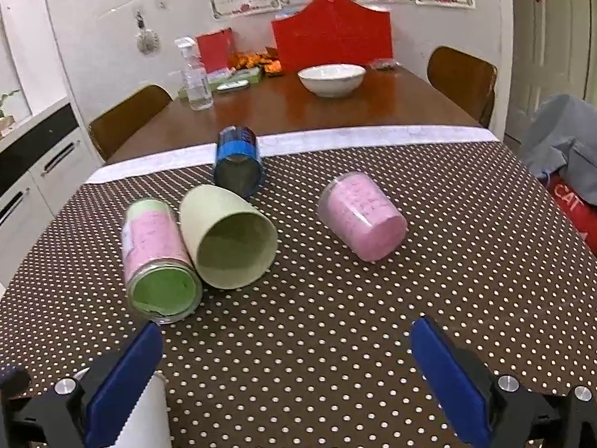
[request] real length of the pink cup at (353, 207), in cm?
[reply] 8.8 centimeters
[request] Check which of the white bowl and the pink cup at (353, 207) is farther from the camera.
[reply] the white bowl
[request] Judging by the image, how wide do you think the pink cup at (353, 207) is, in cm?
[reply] 5.9 centimeters
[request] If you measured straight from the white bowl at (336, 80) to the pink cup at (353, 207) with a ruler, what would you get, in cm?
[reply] 50.7 centimeters
